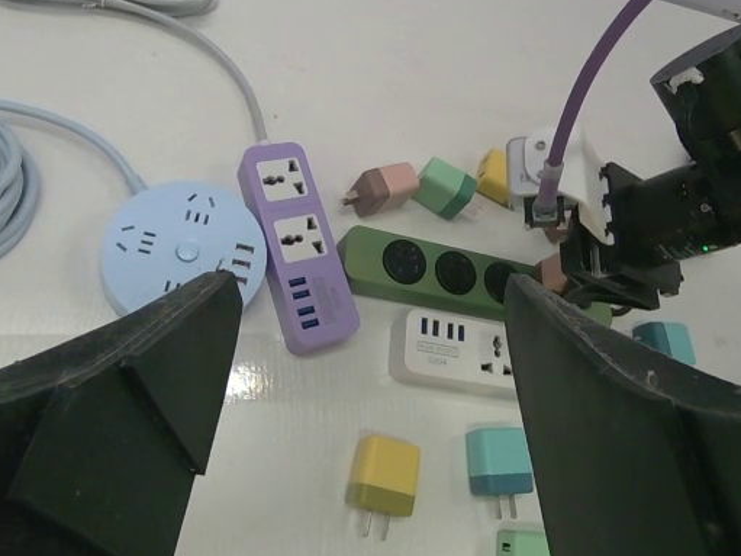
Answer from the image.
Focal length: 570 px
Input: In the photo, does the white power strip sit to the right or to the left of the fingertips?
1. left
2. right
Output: 2
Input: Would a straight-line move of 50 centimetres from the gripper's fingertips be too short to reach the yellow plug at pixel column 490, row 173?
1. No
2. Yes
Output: 1
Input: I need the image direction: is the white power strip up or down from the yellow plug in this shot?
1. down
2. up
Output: 1
